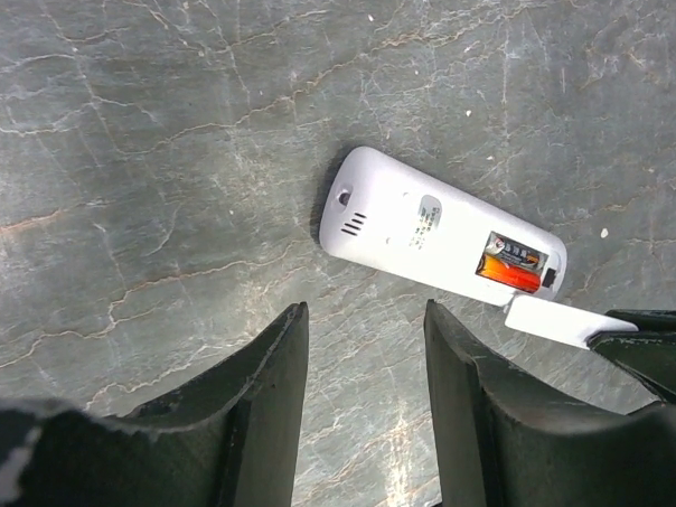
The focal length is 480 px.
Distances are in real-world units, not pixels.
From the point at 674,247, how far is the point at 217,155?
327 millimetres

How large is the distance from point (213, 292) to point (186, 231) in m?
0.026

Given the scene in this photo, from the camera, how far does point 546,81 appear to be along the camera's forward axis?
0.236 meters

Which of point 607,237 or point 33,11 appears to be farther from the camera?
point 607,237

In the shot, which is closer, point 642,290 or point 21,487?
point 21,487

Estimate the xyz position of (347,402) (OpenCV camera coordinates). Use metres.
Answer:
(0.005, 0.070, 0.227)

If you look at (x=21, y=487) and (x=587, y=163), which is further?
(x=587, y=163)

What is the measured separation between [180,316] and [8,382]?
0.055 metres

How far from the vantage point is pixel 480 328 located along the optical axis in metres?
0.256

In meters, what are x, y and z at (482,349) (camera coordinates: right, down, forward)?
(0.032, 0.021, 0.104)

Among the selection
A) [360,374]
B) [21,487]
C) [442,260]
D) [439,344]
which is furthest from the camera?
[360,374]

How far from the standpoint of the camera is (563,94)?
243mm

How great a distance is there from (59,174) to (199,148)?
0.141 feet

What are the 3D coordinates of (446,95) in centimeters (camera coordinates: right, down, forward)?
(4.8, -7.0, 21.0)

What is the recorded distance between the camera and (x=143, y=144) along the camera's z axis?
0.162 meters

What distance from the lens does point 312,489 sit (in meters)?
0.230

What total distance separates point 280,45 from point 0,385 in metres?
0.146

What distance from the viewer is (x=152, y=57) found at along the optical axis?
15.7 centimetres

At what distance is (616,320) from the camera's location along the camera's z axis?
220 mm

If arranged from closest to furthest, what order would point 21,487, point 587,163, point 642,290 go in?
point 21,487, point 587,163, point 642,290

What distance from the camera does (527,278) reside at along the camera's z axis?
0.758 feet

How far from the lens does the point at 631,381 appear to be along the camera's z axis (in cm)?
34.6

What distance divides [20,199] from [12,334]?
1.69 inches
